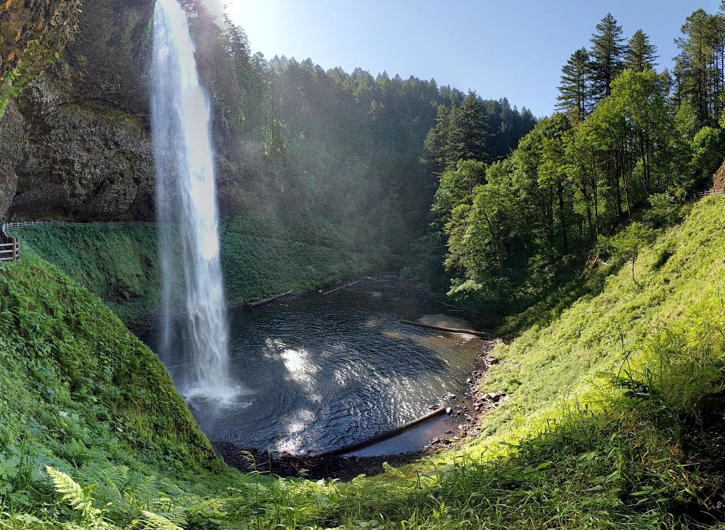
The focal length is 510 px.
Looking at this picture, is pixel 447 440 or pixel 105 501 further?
pixel 447 440

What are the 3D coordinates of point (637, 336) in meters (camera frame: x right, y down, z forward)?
(5.66, 1.41, 10.91)

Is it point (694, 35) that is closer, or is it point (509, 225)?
point (509, 225)

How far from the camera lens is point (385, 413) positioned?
13606 millimetres

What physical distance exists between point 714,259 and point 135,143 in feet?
67.2

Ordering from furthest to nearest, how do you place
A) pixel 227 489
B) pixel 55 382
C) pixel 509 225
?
pixel 509 225 → pixel 55 382 → pixel 227 489

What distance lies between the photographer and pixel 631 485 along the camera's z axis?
12.9 feet

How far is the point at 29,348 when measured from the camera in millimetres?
8427

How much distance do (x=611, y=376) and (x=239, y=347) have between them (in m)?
14.8

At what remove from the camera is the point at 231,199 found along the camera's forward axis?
3314 cm

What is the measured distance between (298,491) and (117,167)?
1957cm

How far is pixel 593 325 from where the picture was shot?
46.5 feet

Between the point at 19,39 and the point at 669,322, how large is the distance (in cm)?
1135

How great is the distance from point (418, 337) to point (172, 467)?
1370cm

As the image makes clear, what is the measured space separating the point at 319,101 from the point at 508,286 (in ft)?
115

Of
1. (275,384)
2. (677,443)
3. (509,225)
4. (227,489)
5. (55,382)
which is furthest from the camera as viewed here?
(509,225)

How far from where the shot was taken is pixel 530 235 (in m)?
25.9

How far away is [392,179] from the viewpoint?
5012 centimetres

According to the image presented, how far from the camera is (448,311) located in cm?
2444

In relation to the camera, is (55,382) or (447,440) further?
(447,440)

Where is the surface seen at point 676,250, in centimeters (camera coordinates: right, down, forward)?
(880, -48, 1459)

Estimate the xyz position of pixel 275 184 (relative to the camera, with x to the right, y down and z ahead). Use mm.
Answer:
(-6545, -6083, 36946)

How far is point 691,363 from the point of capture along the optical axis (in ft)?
16.7
